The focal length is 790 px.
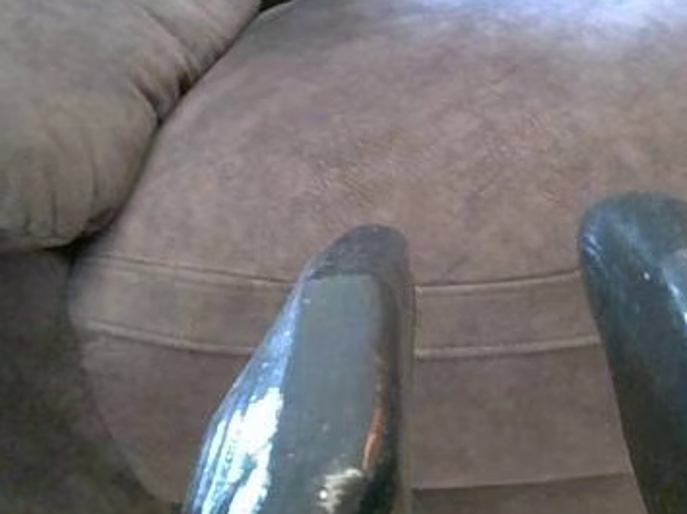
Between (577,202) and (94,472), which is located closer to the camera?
(577,202)

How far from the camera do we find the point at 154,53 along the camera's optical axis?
1.693 feet

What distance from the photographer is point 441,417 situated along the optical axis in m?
0.425

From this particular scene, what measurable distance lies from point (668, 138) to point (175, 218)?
268mm

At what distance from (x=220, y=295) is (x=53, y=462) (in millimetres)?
185

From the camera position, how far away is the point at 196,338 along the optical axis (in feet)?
1.360

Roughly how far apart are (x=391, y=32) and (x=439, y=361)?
245 millimetres

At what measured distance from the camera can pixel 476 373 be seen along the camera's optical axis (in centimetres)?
40.6

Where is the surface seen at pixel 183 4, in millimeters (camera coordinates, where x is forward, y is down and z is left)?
(603, -192, 120)

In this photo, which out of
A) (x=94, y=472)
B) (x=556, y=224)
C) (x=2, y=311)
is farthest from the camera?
(x=94, y=472)

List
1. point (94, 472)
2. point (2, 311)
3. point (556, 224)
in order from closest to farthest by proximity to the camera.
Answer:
point (556, 224)
point (2, 311)
point (94, 472)

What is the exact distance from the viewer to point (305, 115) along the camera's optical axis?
462mm

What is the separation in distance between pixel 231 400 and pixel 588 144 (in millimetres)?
369

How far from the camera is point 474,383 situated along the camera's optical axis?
41.0cm

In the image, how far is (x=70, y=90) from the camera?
1.374ft

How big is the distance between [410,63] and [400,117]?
0.059m

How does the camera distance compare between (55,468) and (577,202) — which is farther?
(55,468)

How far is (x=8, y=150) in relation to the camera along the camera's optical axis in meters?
0.377

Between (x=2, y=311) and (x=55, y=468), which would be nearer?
(x=2, y=311)

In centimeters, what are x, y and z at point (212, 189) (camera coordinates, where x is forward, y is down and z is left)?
(43.6, -3.8, 7.1)

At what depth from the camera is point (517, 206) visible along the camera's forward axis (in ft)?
1.294

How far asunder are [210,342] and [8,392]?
0.472 feet

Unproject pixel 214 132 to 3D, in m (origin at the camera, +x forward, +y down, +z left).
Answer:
(0.473, -0.075, 0.076)
